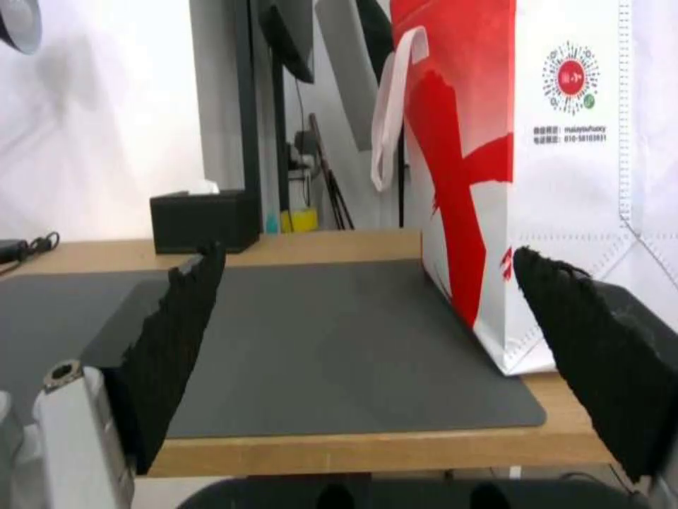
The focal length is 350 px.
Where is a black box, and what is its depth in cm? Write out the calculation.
Location: (189, 221)
Edges: (152, 224), (258, 220)
Span in the image = √((258 − 152)² + (224 − 220)²) = 106 px
Physical span ≈ 22.0 cm
Depth = focal length × physical span / span in the image = 350 × 22.0 / 106 = 72.6 cm
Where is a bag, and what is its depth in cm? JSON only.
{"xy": [509, 89], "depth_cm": 28.1}
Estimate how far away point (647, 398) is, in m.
0.074
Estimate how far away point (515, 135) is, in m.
0.282
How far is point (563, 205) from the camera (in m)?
0.282
